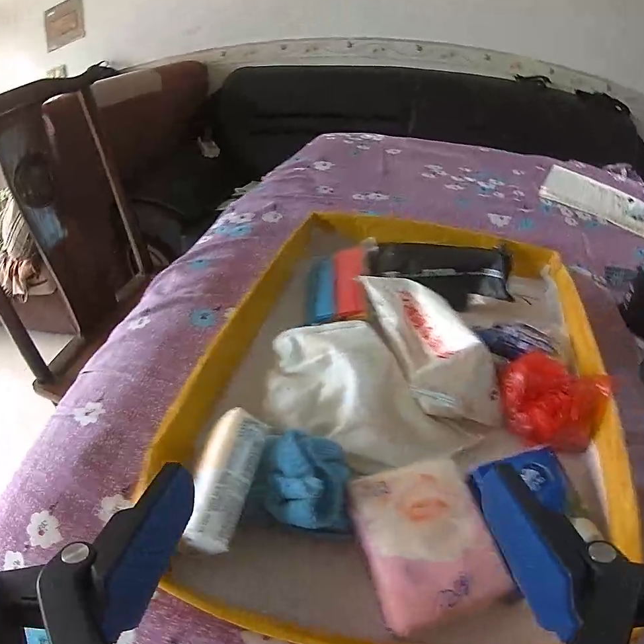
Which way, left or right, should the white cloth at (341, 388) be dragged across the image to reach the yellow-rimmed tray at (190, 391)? Left
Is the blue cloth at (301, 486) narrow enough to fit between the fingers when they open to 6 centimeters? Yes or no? Yes
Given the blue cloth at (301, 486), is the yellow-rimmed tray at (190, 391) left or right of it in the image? Left
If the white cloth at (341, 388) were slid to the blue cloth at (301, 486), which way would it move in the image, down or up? Down
